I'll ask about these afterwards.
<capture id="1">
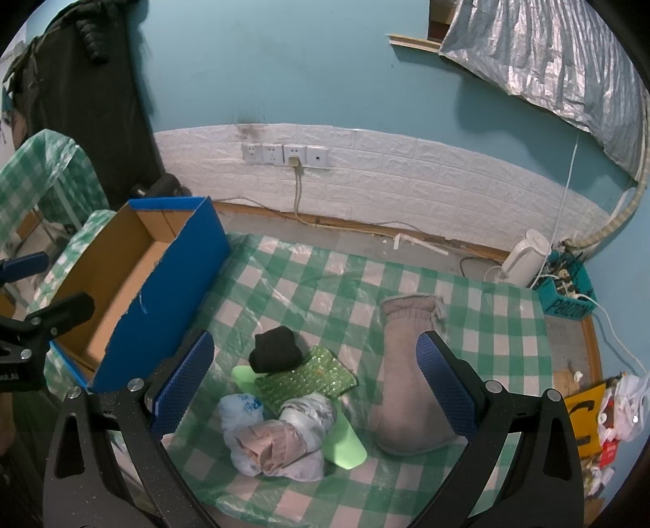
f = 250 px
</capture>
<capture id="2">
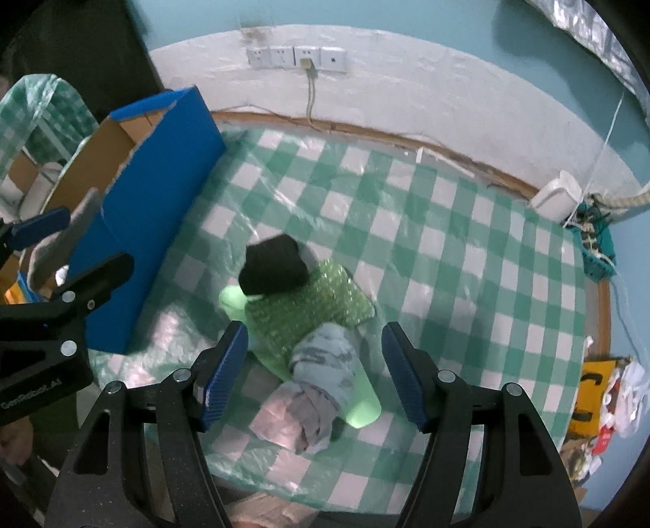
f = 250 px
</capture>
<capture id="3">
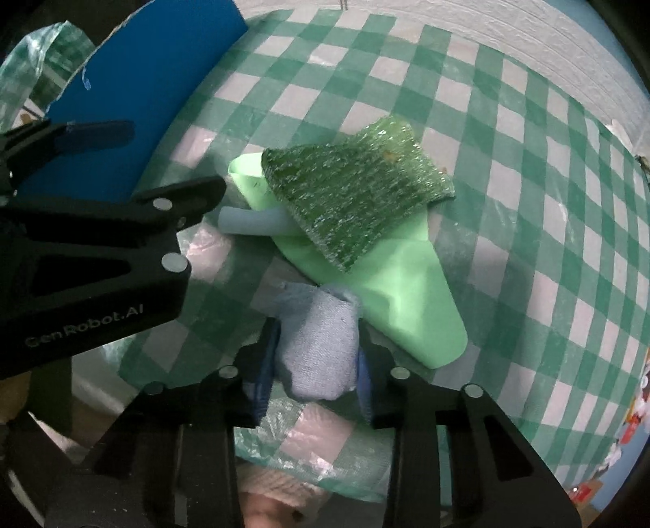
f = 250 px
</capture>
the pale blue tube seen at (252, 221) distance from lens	14.2 cm.
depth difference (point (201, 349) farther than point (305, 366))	5.2 cm.
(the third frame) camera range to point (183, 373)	13.7 cm.
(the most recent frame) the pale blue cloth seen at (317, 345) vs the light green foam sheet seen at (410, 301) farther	The light green foam sheet.
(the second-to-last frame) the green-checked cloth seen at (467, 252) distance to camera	25.4 cm.
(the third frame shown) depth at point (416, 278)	13.6 cm.
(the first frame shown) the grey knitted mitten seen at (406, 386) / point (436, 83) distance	72.5 cm.
